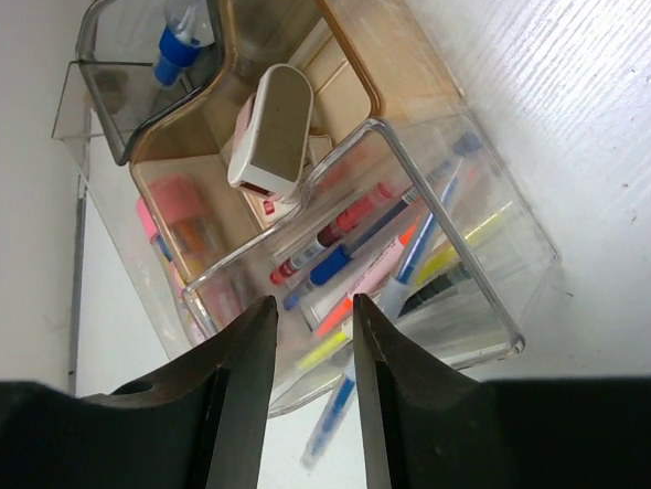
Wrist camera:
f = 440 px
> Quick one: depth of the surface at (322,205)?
23.2 centimetres.
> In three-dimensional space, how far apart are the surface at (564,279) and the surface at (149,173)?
21.6 centimetres.
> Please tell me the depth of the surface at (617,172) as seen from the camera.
14.9 centimetres.
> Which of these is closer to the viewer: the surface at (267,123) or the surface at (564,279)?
The surface at (564,279).
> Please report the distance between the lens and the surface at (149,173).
24.8 centimetres.
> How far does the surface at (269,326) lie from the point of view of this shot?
12.7 centimetres.
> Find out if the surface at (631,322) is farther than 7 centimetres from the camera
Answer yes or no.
Yes.
